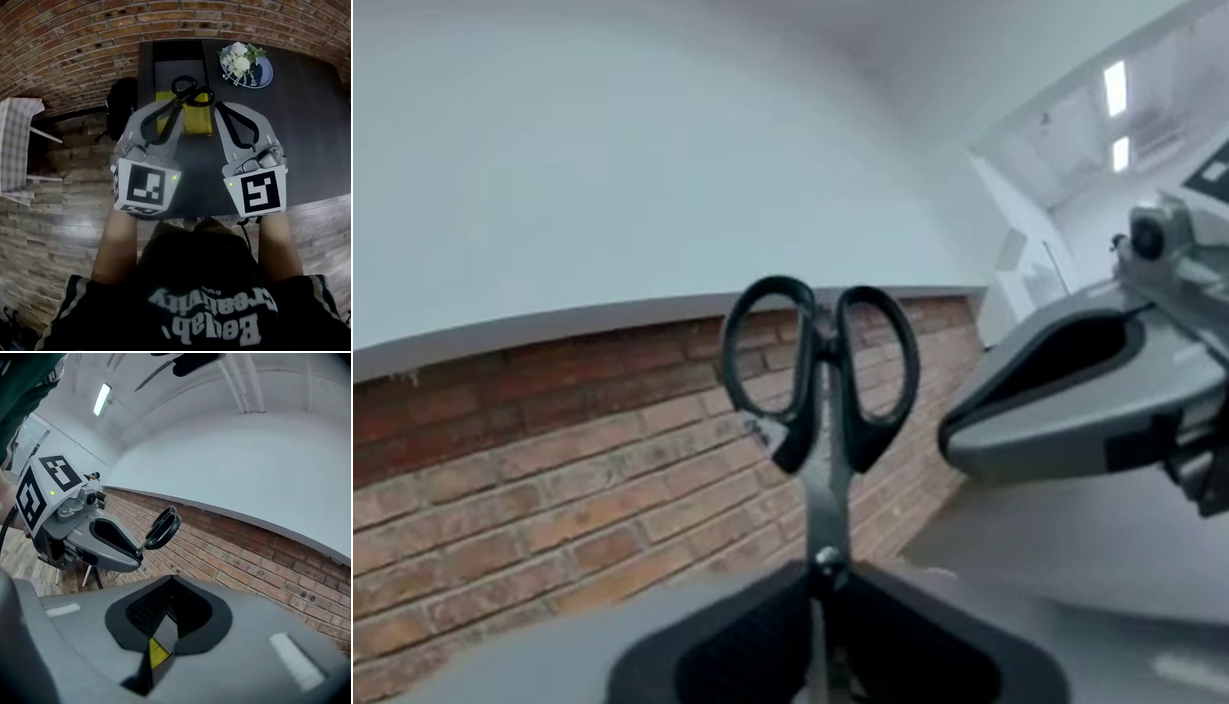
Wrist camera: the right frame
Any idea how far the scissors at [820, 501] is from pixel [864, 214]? about 110.9 centimeters
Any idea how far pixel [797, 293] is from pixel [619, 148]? about 72.9 centimeters
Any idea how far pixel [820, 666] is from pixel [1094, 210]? about 720.0 centimeters
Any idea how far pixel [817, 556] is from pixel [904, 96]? about 238.6 centimeters
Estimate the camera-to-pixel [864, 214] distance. about 107.9 centimeters
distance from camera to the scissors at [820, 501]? about 10.5 centimeters
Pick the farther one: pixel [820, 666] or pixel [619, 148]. pixel [619, 148]
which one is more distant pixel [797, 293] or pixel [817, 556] pixel [797, 293]
